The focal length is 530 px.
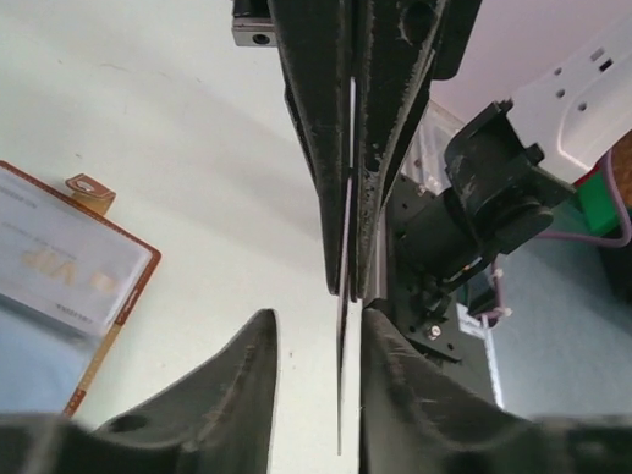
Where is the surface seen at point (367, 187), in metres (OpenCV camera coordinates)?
(0.014, -0.013, 0.144)

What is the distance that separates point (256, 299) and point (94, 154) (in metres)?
0.14

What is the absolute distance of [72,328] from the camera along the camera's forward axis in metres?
0.26

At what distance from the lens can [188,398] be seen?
83 mm

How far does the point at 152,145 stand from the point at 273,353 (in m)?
0.29

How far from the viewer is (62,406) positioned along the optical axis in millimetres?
236

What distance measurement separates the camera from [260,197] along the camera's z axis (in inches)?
16.09

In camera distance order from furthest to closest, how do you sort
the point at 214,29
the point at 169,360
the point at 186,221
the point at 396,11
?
the point at 214,29, the point at 186,221, the point at 169,360, the point at 396,11

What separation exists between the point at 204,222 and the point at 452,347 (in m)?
0.22

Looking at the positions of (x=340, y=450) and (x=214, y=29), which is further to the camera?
(x=214, y=29)

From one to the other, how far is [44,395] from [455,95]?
0.62 m

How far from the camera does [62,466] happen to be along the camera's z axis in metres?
0.03

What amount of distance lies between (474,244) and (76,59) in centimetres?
32.9

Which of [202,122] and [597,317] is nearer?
[202,122]

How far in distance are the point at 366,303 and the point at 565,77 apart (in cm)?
21.3

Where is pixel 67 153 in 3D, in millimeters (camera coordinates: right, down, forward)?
(-155, -52, 330)

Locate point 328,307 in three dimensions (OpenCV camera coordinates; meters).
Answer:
(0.009, 0.051, 0.381)

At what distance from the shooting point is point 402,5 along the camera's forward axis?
12.3 cm

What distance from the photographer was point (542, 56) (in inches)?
25.94

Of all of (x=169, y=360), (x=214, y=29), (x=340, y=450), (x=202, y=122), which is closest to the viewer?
(x=169, y=360)

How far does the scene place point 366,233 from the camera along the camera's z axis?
0.15 meters

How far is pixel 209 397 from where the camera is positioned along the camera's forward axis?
0.272 ft
